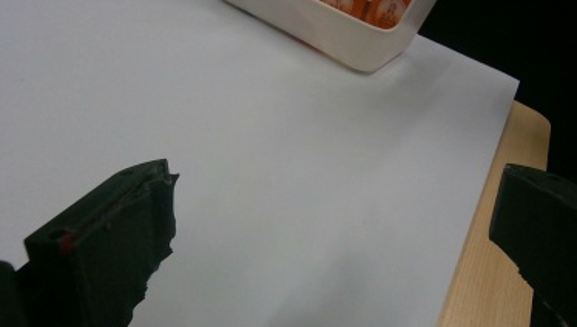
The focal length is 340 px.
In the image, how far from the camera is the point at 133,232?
7.2 cm

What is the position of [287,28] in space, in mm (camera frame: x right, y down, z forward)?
(-1, -144, 358)

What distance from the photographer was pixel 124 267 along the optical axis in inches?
2.74

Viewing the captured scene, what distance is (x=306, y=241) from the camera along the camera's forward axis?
0.186m

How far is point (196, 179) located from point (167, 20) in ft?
0.690

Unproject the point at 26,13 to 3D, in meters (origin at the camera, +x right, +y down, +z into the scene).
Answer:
(-0.219, -0.126, 0.288)

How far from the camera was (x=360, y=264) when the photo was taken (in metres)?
0.183

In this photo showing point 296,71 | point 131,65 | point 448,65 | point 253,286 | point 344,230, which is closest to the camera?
point 253,286

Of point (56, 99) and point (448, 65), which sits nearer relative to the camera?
point (56, 99)

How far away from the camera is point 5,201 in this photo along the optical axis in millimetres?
166

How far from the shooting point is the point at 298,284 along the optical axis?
0.167 m

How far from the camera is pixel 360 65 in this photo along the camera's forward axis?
13.19 inches

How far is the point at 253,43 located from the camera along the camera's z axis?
0.338 meters

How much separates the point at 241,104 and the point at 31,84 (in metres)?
0.139

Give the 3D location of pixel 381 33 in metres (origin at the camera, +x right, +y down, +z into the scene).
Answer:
(0.085, -0.119, 0.302)

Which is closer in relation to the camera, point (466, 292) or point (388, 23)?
point (466, 292)

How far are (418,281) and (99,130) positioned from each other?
21.0 cm

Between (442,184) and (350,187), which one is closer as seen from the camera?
(350,187)

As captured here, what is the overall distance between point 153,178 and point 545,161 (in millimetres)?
404

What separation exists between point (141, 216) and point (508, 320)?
226 mm

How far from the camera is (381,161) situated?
0.251 meters

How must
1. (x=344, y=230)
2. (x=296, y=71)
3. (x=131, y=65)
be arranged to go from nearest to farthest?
1. (x=344, y=230)
2. (x=131, y=65)
3. (x=296, y=71)

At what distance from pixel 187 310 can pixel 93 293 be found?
0.316ft
